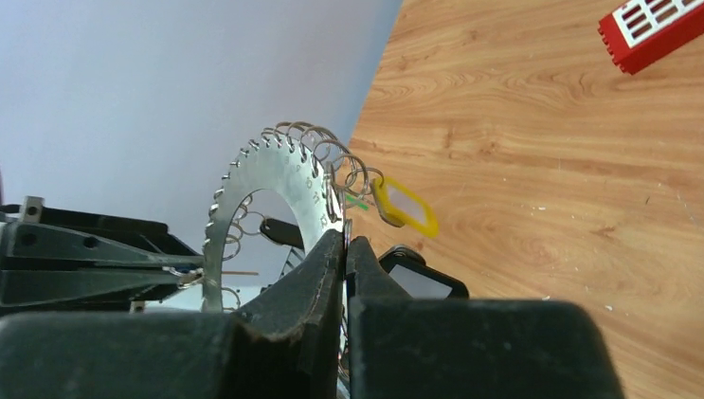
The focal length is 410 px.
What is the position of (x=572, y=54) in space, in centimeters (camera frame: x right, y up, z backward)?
(26.6, 17.5, -47.4)

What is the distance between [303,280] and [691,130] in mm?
408

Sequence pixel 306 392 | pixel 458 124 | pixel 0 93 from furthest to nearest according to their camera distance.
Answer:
pixel 0 93 > pixel 458 124 > pixel 306 392

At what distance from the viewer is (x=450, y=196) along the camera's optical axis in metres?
0.579

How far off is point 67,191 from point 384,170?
1.895ft

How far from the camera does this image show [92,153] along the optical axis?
0.752m

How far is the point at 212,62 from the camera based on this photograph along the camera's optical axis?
2.648 feet

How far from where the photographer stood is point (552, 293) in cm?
41.0

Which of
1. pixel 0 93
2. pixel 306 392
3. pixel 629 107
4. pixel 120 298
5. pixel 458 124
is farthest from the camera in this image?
pixel 0 93

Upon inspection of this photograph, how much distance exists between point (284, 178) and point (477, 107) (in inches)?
18.54

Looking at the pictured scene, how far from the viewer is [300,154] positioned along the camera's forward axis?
18.2 centimetres

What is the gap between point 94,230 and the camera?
29.2 cm

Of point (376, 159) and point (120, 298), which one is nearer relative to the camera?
point (120, 298)

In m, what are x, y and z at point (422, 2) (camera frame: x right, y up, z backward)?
(0.145, 0.406, -0.821)

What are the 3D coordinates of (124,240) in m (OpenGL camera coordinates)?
(-0.166, -0.030, -0.302)

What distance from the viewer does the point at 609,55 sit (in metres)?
0.435

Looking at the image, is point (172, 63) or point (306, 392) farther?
point (172, 63)

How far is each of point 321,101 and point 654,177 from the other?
68.8 cm

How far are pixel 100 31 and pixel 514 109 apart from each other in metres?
0.708

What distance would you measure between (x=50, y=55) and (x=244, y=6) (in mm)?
351

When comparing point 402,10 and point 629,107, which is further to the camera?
point 402,10

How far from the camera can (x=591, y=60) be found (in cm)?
45.1

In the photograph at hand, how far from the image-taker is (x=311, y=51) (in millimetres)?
888
